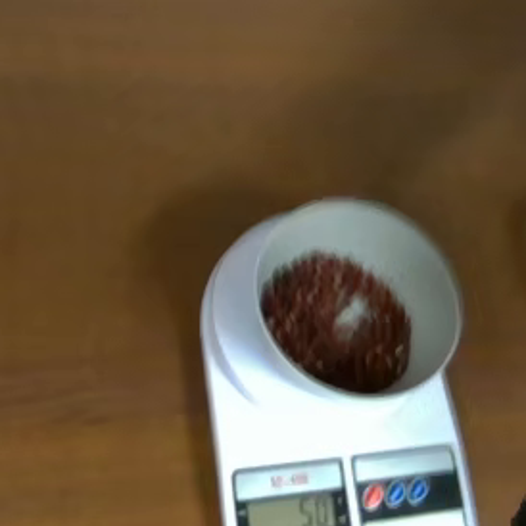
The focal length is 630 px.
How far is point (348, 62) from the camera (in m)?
0.530
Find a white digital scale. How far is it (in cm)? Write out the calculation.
Location: (342, 473)
Opposite edges: (210, 401), (441, 375)
Apparent size = √((441 - 210)² + (401 - 375)²) = 232 px
Real size ≈ 13.1 cm
Distance = focal length × real size / apparent size = 630 × 13.1 / 232 = 35.6 cm
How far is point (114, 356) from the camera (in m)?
0.397
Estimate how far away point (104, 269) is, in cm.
41.9
